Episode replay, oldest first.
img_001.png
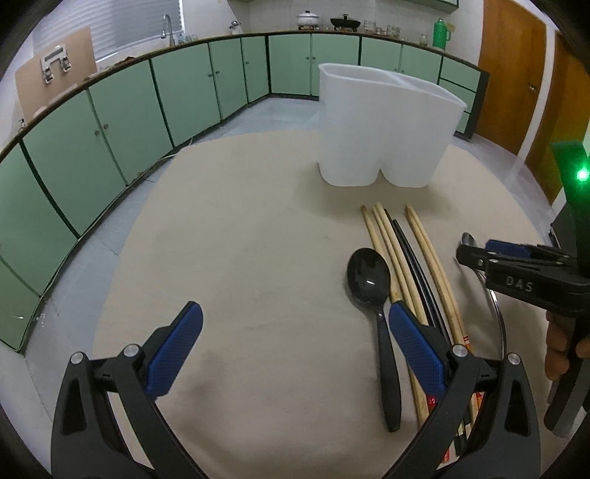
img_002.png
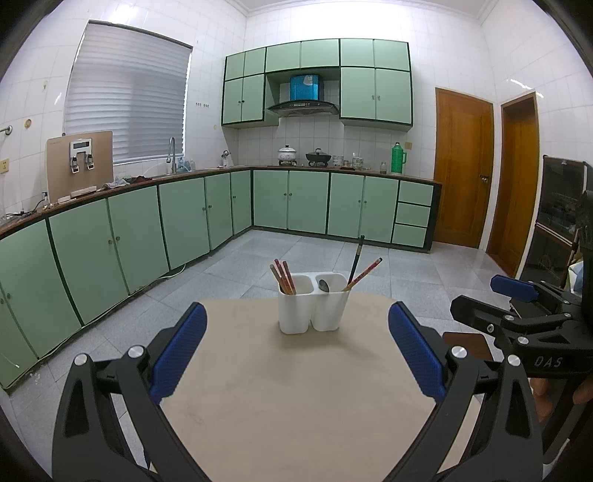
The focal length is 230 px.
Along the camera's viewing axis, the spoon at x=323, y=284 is 44.2 cm out.
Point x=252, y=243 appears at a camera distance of 237.6 cm.
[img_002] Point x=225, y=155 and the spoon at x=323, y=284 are 275.7 cm apart.
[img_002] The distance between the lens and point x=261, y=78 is 221.5 cm.
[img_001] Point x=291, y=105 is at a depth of 186.1 cm.
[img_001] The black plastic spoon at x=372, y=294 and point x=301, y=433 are 10.6 cm apart.
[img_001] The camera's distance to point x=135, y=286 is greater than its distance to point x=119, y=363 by 11.4 cm.
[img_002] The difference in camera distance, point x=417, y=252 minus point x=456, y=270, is 41.2 cm.
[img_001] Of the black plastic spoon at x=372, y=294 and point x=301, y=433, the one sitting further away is the black plastic spoon at x=372, y=294.
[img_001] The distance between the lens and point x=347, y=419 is 10.7 cm.
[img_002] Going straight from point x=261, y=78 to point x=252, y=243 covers 202.2 cm.
